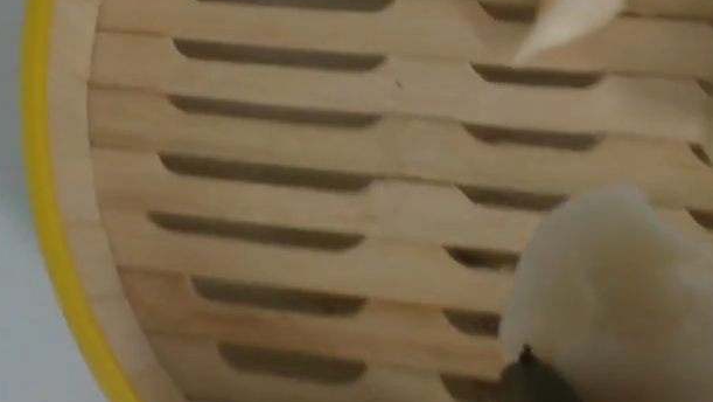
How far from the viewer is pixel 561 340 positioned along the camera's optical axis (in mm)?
117

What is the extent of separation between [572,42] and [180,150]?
95mm

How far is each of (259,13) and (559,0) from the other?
0.069 meters

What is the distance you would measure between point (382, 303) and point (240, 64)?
6.6cm

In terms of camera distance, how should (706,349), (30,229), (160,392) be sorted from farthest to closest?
1. (30,229)
2. (160,392)
3. (706,349)

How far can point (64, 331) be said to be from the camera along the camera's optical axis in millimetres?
282

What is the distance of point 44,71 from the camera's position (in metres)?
0.224

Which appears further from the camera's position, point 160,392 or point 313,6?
point 313,6

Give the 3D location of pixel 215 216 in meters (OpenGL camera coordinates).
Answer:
(-0.034, -0.004, -0.251)

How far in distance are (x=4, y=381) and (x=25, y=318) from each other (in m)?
0.018

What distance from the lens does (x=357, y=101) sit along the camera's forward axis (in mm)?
251

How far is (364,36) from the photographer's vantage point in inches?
9.92

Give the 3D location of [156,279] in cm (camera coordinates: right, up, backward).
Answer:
(-4.7, -1.9, -24.9)

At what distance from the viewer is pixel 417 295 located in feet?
0.807

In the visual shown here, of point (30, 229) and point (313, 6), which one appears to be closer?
point (313, 6)

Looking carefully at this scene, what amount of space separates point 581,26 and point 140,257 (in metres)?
0.115

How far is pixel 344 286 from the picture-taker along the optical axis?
0.811 feet

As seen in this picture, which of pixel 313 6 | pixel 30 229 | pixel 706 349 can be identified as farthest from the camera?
pixel 30 229

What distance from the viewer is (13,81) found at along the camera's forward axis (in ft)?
0.941

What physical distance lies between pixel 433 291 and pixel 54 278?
3.37 inches

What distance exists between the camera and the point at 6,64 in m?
0.287

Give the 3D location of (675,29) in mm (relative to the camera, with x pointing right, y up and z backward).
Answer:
(72, 39, -249)
